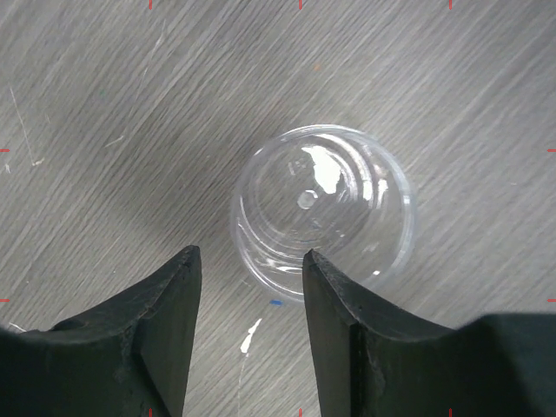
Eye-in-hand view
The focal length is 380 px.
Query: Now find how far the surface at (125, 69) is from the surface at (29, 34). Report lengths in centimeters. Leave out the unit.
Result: 5.5
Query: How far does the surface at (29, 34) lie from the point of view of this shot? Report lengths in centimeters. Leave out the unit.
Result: 19.8
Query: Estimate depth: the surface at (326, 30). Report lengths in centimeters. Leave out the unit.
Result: 20.6
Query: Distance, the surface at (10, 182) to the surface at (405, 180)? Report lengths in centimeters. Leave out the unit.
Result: 23.3
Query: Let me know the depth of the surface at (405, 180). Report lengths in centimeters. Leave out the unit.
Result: 22.5
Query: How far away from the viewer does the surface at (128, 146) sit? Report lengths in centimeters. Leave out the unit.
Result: 21.3
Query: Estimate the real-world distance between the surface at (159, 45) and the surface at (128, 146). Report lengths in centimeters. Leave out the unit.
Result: 5.8
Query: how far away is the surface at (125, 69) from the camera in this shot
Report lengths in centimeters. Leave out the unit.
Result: 20.5
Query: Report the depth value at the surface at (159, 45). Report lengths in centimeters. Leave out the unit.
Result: 20.3
